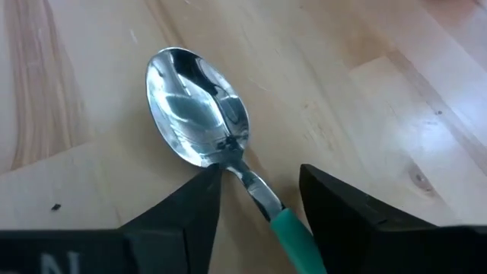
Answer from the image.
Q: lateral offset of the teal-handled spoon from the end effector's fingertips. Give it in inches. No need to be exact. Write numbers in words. left one inch
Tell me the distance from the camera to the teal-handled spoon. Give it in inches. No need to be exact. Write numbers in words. four inches
